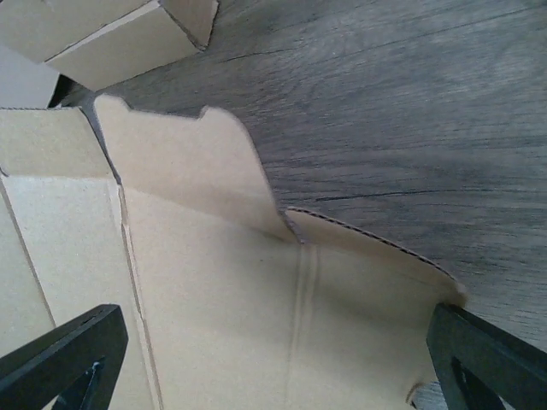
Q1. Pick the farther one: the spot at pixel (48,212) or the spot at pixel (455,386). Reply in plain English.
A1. The spot at pixel (48,212) is more distant.

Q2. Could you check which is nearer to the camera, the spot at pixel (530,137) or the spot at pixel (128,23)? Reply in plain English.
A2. The spot at pixel (530,137).

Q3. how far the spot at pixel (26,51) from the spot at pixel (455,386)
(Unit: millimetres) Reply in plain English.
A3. Best guess: 452 mm.

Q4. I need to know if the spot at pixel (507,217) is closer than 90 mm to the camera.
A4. no

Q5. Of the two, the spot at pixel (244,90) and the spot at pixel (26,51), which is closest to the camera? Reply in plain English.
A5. Looks like the spot at pixel (244,90).

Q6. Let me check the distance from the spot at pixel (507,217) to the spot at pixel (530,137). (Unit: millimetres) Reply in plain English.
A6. About 46 mm.

